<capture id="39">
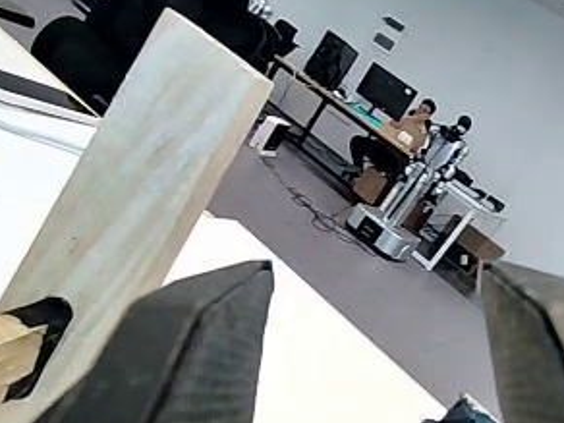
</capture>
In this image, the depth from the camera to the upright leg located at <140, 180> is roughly 0.19 m.
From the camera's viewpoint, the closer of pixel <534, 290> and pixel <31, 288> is pixel <534, 290>.
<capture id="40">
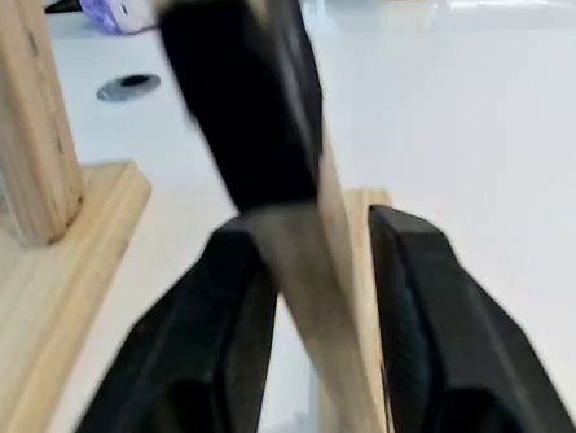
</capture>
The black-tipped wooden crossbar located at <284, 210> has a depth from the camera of 0.06 m.
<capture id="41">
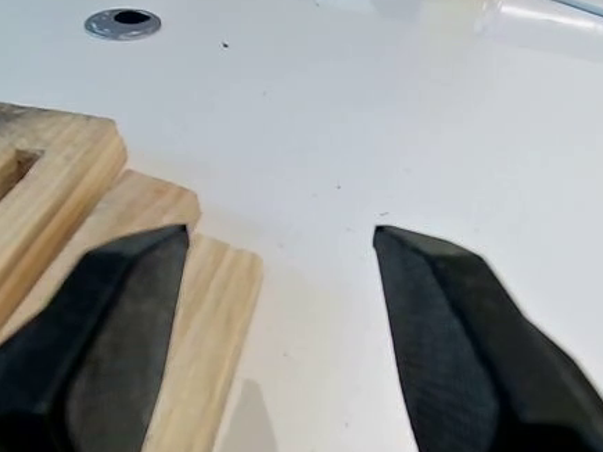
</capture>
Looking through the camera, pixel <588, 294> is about 0.19 m away.
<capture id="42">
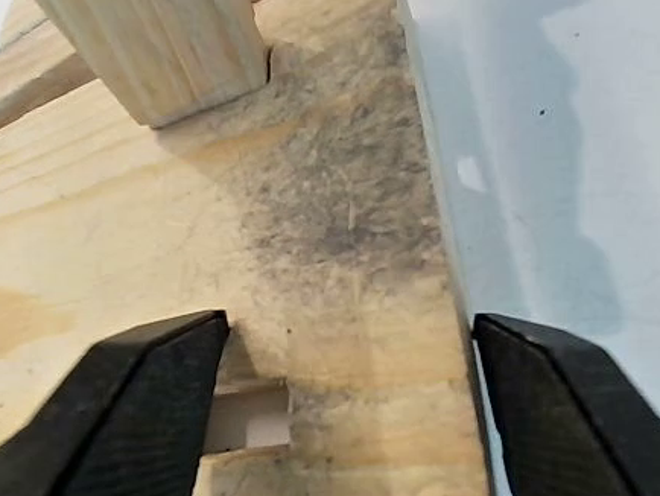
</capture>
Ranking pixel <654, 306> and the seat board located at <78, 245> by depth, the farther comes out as the seat board located at <78, 245>.
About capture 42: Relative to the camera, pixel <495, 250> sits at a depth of 0.12 m.
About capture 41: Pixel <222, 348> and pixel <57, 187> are 0.10 m apart.
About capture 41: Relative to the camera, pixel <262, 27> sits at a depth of 0.35 m.
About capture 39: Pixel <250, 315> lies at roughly 0.09 m from the camera.
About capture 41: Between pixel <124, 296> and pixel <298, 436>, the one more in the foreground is pixel <124, 296>.
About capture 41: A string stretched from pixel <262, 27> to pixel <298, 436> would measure 0.32 m.
